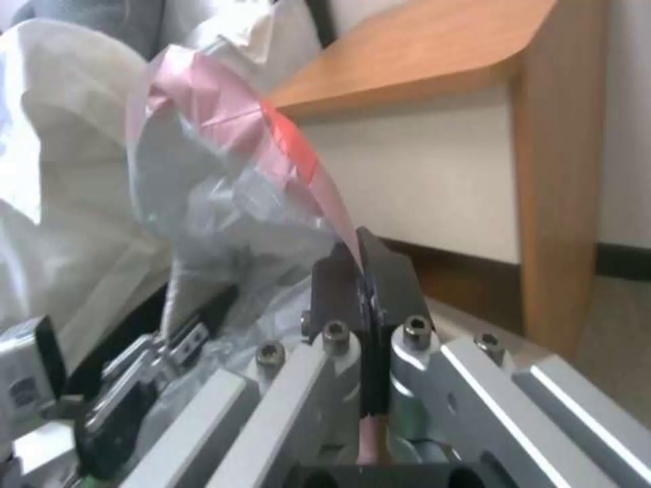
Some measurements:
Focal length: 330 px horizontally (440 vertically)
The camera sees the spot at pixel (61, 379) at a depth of 8.2 inches.
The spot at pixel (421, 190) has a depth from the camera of 14.9 inches.
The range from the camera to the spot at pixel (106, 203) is 12.4 inches.
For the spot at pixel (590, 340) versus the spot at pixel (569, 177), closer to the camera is the spot at pixel (569, 177).
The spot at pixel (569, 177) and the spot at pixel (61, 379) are 20.6 inches apart.
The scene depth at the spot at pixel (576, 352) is 22.2 inches.
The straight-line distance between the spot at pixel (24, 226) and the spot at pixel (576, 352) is 30.4 inches.
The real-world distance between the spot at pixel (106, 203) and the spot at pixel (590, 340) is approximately 29.0 inches.
